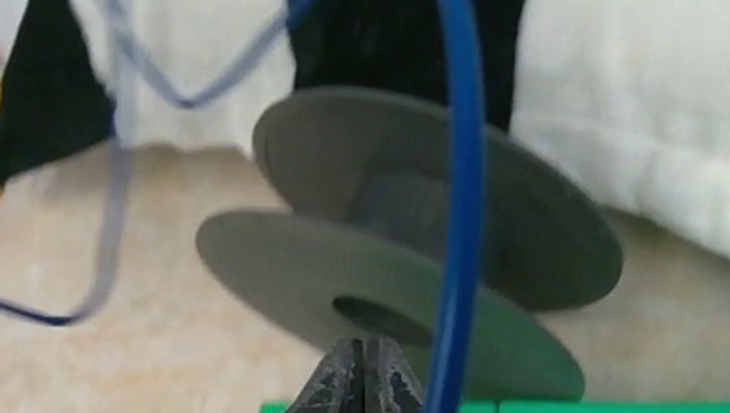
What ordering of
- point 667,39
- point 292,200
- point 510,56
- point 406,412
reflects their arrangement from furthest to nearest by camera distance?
1. point 292,200
2. point 510,56
3. point 667,39
4. point 406,412

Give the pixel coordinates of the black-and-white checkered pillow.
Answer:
(727, 18)

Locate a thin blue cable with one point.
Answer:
(458, 154)

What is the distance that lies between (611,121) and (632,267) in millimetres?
119

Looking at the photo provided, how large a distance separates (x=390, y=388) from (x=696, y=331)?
40.2cm

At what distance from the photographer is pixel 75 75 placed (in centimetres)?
53.6

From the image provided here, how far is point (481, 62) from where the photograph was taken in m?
0.423

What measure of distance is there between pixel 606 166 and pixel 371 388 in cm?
33.9

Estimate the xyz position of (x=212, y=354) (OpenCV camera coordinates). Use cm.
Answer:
(-9.8, 9.6, 53.7)

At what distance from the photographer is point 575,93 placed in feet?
1.363

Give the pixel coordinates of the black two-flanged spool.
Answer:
[419, 241]

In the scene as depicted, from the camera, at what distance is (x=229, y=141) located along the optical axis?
0.520 m

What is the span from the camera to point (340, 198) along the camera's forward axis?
0.452 meters

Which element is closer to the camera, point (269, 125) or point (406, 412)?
point (406, 412)

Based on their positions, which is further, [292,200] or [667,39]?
[292,200]

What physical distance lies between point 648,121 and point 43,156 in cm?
39.4

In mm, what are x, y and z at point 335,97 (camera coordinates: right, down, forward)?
(-13, -47, 363)

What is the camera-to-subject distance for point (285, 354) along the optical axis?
0.524 m

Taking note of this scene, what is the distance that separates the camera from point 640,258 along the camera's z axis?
1.633 ft

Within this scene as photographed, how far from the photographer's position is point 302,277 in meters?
0.389
